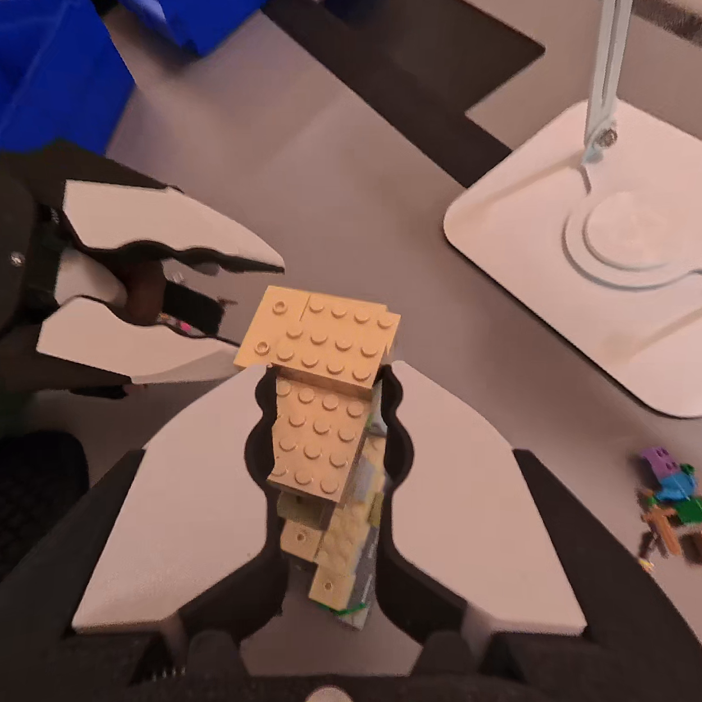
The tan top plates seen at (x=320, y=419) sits 5.3 inches from the camera.
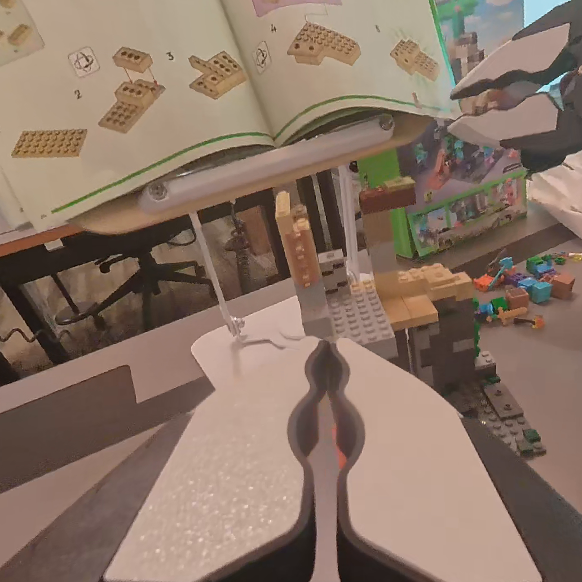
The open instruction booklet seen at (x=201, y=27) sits 14.6 inches from the camera.
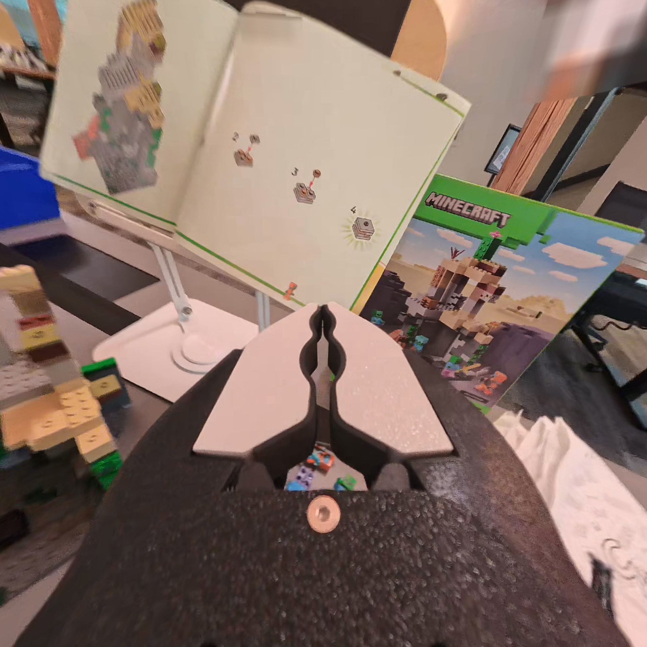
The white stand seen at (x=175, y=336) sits 15.1 inches from the camera.
